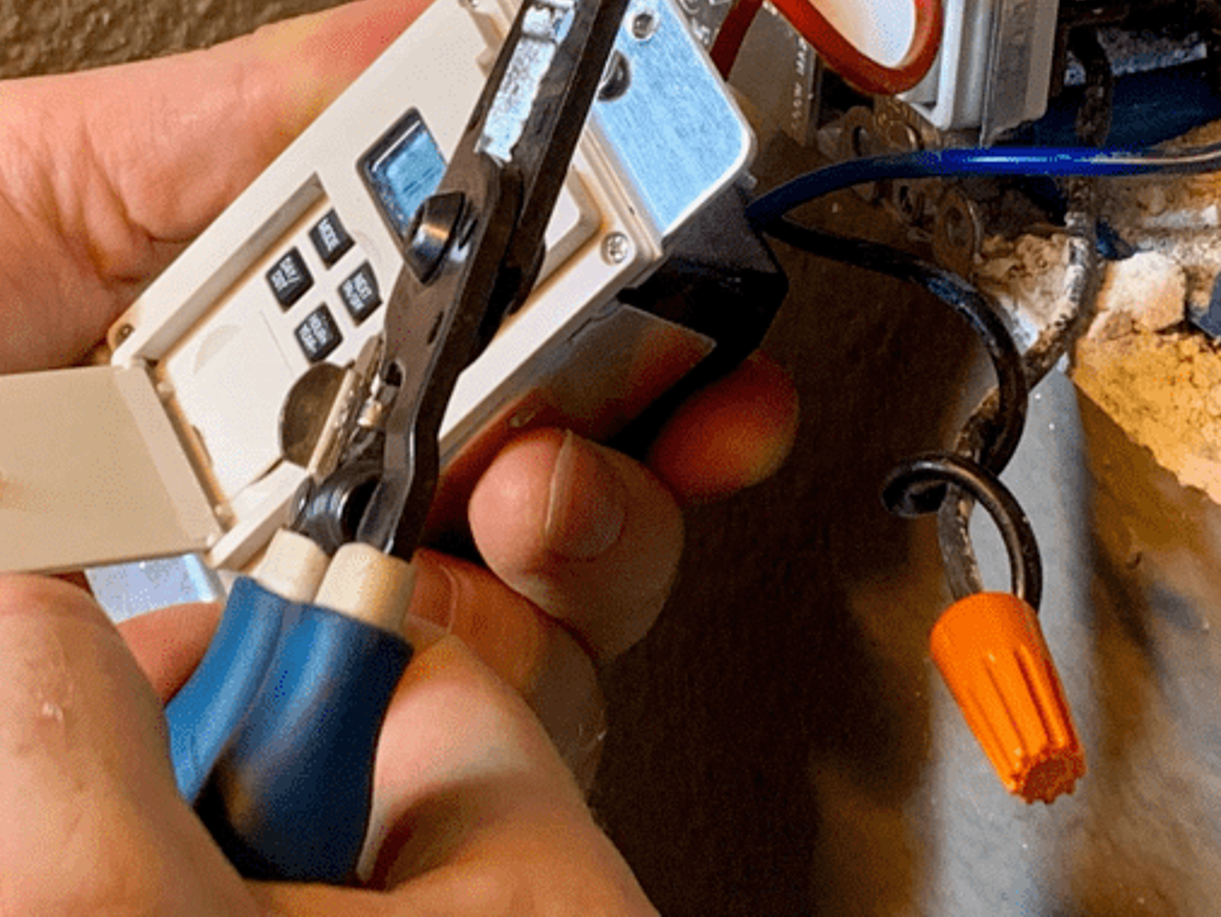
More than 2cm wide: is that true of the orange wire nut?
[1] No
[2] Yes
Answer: 1
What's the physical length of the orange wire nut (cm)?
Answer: 2.1cm
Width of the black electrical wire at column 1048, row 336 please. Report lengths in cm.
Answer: 0.3cm
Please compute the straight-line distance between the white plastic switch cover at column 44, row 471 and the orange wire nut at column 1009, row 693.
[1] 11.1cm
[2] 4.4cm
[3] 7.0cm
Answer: 1
